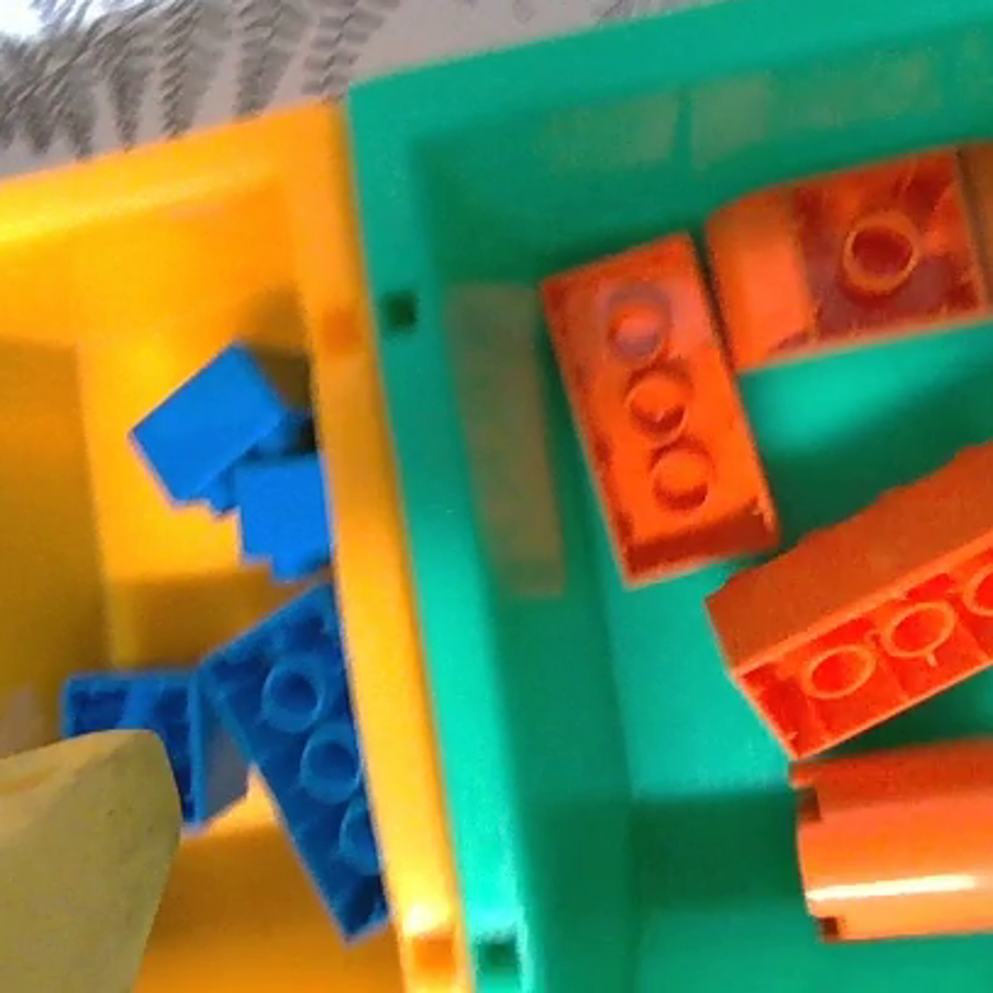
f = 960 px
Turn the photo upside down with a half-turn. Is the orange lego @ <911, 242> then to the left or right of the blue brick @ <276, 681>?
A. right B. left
B.
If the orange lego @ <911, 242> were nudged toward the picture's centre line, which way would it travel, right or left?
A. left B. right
A.
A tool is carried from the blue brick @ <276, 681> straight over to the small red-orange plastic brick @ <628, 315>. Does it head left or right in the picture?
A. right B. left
A.
